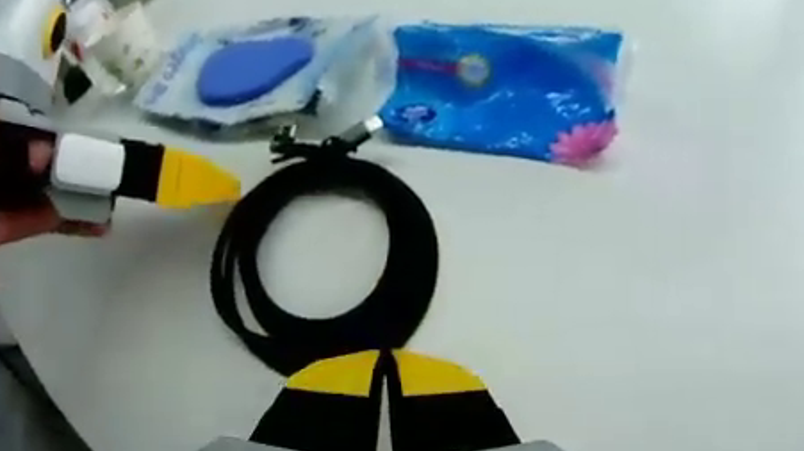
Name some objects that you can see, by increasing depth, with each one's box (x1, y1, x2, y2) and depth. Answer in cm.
- coiled black cable: [210, 139, 439, 376]; 14.5 cm
- blue plastic wipes pack: [380, 23, 624, 166]; 18.7 cm
- blue plastic wipes pack: [134, 18, 378, 132]; 25.1 cm

